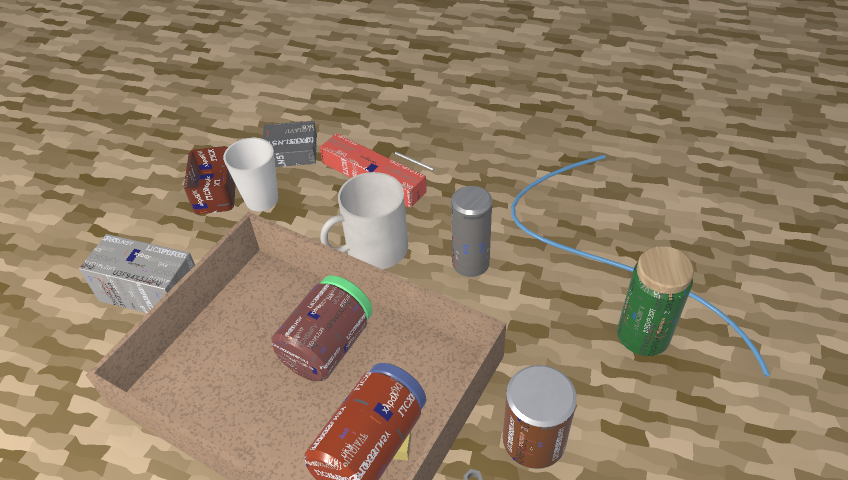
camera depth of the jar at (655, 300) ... 83 centimeters
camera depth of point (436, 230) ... 107 centimeters
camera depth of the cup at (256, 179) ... 106 centimeters
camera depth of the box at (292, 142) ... 118 centimeters
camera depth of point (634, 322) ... 88 centimeters
